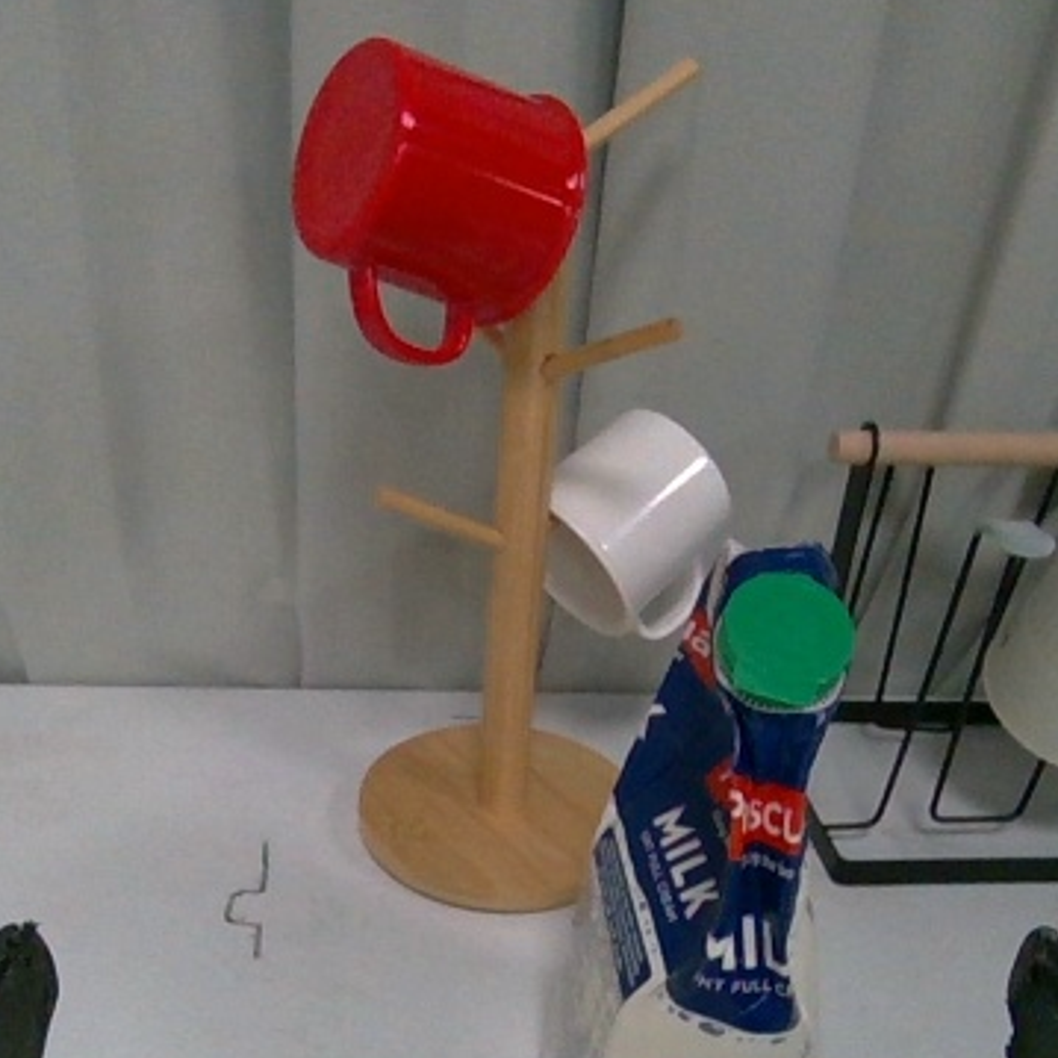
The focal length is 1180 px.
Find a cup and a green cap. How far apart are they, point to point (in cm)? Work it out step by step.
Cup: at (640, 496), depth ≈ 45.6 cm
Green cap: at (785, 640), depth ≈ 26.8 cm
Offset across the image ≈ 6.4 cm
Depth offset = 45.6 - 26.8 = 18.8 cm
Distance = √(offset across the image² + depth offset²) = √(6.4² + 18.8²) = 19.9 cm
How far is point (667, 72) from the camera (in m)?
0.403
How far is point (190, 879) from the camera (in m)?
0.498
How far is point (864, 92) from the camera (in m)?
0.442
